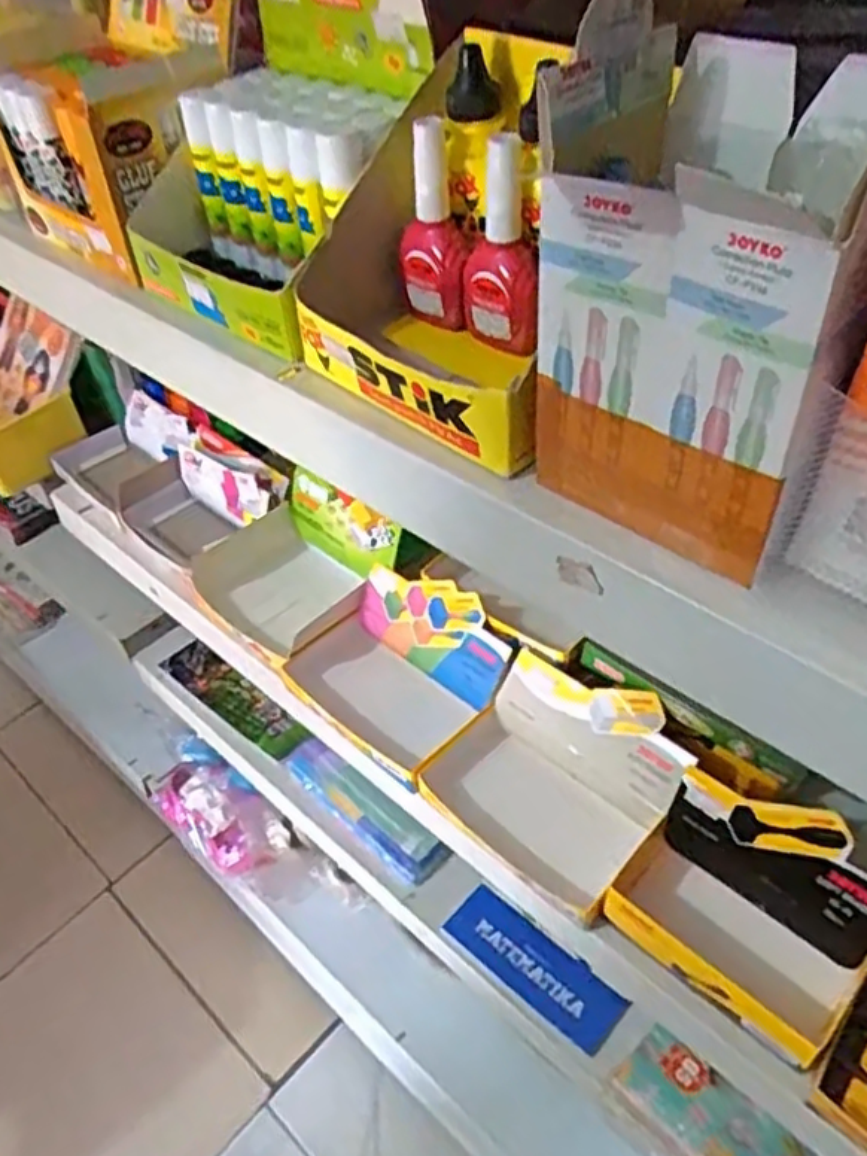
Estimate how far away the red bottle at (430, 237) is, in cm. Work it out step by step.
Edge pixels: (434, 116), (434, 325)
True span ≈ 9.4 cm
Span in pixels = 325 - 116 = 209 px
Focal length ≈ 870 px
Distance = focal length * true span / span in pixels = 870 * 9.4 / 209 = 39.1 cm
